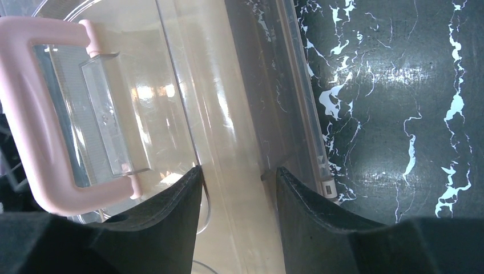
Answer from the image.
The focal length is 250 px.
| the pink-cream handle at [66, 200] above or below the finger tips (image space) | below |
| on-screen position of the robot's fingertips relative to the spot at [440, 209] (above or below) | above |
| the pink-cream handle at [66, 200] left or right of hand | left |
